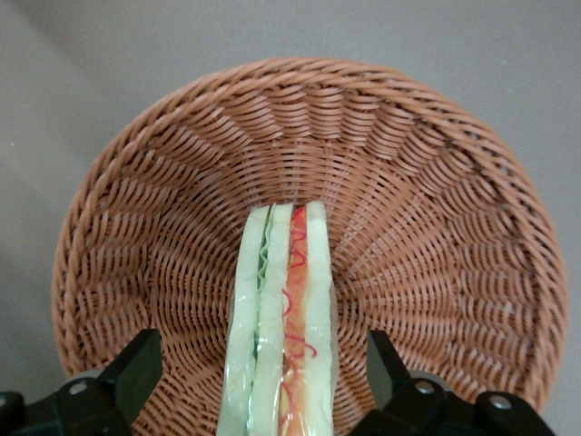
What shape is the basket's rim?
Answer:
The basket's rim is round.
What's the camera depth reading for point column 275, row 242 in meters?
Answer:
About 0.197 m.
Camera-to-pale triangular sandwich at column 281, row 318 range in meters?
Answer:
About 0.172 m.
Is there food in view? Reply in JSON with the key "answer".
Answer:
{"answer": "yes"}
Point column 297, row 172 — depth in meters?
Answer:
About 0.227 m.
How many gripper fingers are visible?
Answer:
There are two gripper fingers visible.
